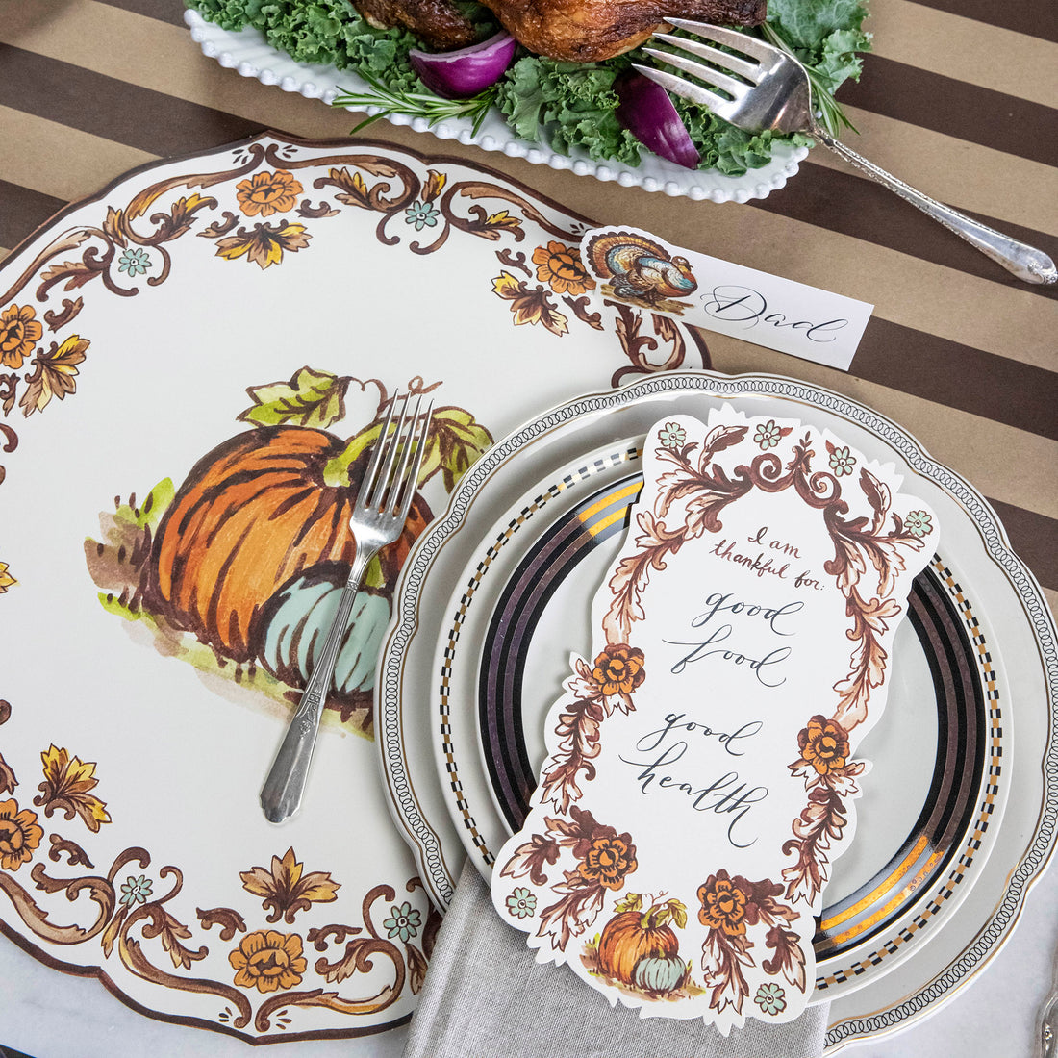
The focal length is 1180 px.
- How far away does the silver dinner fork at [368, 538] sit from the point where this was shot, in millimetres?
- approx. 484 mm
- Measure the silver dinner fork at [368, 538] for me, longest side. Give it in millimetres.
- approx. 183 mm
